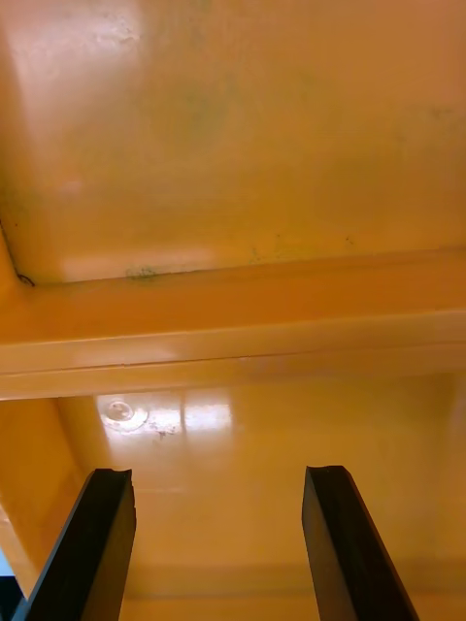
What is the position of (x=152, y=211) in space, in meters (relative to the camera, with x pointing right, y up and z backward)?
(-0.038, 0.049, -0.206)

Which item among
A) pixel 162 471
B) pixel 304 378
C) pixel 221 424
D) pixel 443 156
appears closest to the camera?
pixel 304 378

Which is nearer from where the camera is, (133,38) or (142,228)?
(133,38)

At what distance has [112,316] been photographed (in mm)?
181

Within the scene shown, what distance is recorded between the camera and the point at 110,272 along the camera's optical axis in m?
0.222

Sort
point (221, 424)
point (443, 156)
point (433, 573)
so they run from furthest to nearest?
1. point (433, 573)
2. point (221, 424)
3. point (443, 156)

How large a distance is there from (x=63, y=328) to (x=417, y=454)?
24.7 cm

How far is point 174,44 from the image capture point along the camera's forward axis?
17.5 centimetres

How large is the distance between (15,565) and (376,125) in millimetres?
329

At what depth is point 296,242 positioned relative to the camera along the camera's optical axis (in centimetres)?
20.9

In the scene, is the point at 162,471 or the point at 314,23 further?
the point at 162,471

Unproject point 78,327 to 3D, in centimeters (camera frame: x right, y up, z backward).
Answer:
(-6.7, -1.2, -17.5)

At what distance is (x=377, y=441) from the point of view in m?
0.261

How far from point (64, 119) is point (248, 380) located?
157 millimetres

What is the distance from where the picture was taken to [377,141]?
0.614 ft

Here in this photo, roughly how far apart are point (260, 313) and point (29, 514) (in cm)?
20.0

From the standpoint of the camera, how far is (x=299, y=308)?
0.168 metres

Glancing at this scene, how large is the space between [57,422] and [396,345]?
0.226 m

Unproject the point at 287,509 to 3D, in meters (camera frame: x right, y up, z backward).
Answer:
(0.050, -0.161, -0.293)

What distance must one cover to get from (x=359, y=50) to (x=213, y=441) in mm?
244

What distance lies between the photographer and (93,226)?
211mm

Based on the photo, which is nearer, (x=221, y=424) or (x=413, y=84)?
(x=413, y=84)

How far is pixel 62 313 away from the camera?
0.623 ft
